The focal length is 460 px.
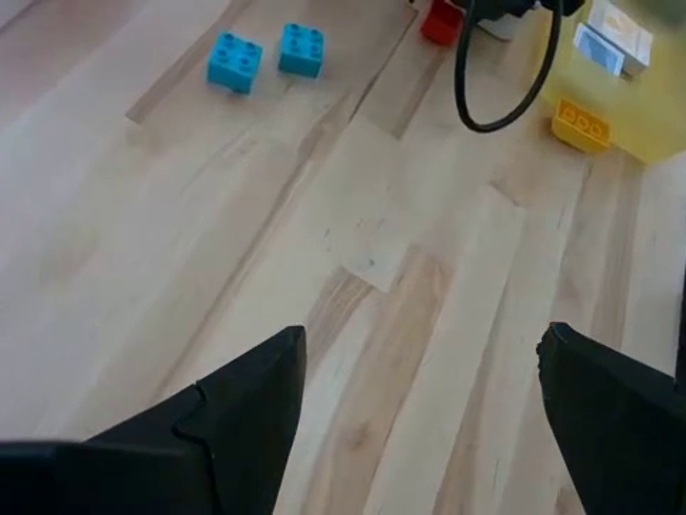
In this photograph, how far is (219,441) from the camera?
0.06 meters

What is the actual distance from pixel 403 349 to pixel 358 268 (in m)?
0.07

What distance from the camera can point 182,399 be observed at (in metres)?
0.07

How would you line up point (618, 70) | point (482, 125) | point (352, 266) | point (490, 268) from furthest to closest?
point (618, 70), point (482, 125), point (490, 268), point (352, 266)

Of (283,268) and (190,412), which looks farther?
(283,268)

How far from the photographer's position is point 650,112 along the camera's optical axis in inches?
16.73

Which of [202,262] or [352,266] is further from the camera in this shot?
[352,266]

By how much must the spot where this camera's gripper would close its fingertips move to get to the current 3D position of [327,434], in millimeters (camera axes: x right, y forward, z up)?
(-28, 185, -92)

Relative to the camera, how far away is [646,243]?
439mm

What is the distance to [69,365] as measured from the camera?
0.27 metres

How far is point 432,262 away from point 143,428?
0.31 meters

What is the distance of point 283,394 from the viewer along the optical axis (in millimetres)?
90

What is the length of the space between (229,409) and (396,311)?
0.901 feet

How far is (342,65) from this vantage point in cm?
40.2

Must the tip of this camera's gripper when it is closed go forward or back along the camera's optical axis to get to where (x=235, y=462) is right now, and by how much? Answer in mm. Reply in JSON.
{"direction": "back", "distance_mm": 39}

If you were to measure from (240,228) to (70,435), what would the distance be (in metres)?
0.15

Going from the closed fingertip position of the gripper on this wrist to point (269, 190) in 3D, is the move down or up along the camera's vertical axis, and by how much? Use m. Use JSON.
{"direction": "up", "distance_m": 0.068}

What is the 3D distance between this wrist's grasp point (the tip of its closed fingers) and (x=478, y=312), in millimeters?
263

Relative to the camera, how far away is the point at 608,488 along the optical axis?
0.07 m

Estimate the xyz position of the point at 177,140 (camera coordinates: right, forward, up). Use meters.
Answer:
(-0.115, 0.334, 0.081)

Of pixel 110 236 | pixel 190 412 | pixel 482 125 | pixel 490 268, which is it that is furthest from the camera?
pixel 482 125

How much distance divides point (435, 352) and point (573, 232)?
192mm

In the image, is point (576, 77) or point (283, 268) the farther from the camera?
point (576, 77)

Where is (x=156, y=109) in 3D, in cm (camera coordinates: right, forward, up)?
(-13.1, 33.7, 10.4)

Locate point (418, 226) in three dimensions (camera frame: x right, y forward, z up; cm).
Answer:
(6.0, 36.7, 2.4)

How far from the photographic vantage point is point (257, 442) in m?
0.08
